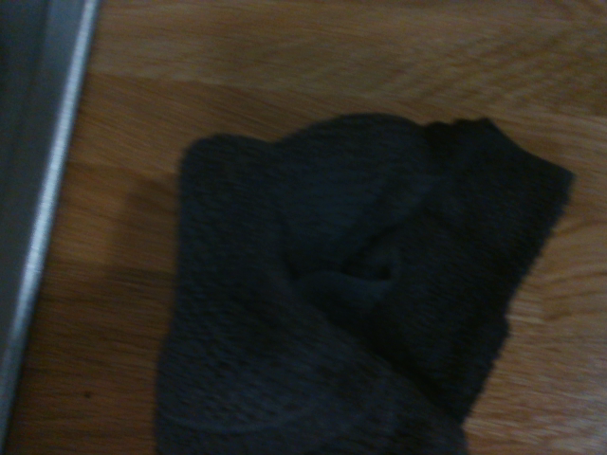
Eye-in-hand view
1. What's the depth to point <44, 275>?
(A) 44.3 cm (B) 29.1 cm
(B)
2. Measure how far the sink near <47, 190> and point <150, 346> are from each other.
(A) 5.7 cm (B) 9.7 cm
(B)
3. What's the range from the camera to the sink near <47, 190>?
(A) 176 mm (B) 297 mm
(B)
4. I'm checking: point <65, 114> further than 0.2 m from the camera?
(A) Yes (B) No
(A)
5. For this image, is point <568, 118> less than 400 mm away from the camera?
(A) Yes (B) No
(A)
